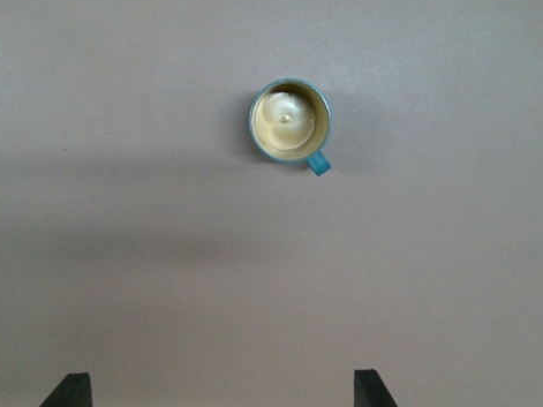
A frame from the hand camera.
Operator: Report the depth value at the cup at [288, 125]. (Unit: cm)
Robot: 53.9
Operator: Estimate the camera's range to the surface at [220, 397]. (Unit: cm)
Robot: 61.1
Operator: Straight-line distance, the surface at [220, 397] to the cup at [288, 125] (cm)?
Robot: 38.2
